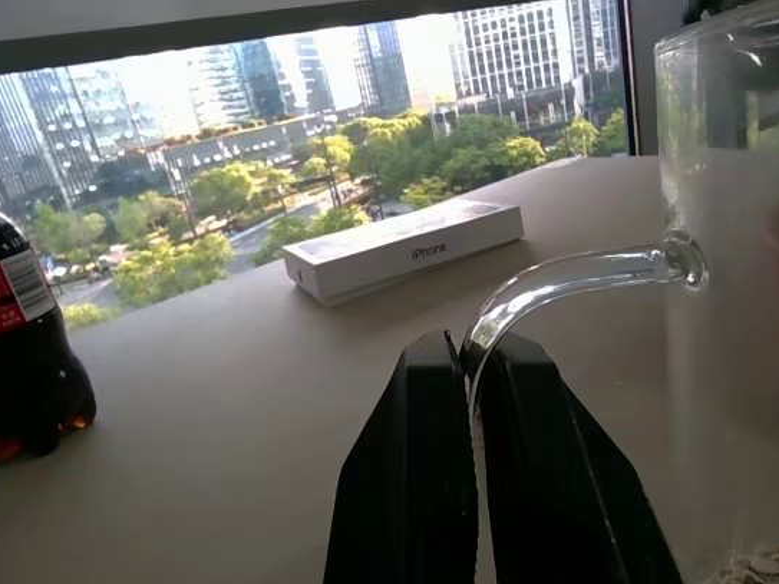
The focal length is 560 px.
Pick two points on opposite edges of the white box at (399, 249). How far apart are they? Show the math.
Real span ≈ 18.6 cm
Endpoints: (295, 279), (520, 216)
Span in pixels = √((520 - 295)² + (279 - 216)²) = 234 px
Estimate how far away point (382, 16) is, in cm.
59.9
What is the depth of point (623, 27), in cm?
116.8
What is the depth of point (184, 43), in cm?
48.7
